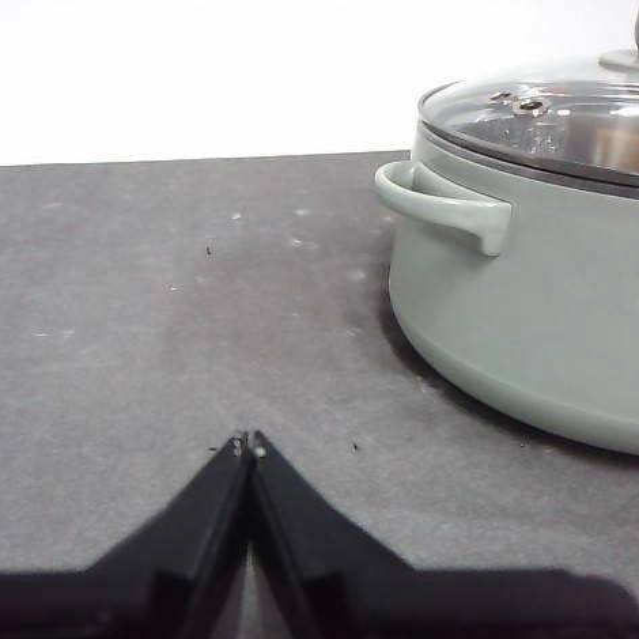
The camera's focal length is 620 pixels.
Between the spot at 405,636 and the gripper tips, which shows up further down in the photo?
The spot at 405,636.
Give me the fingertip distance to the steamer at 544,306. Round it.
About 0.19 metres.
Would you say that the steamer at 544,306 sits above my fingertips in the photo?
Yes.
